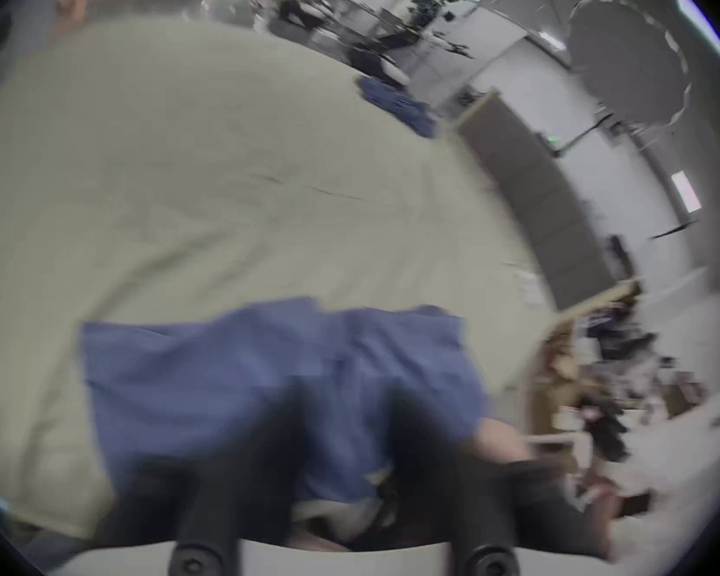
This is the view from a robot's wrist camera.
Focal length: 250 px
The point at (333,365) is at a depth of 19.6 centimeters.
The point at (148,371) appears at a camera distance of 11.5 centimeters.
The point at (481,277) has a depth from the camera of 51.8 centimeters.
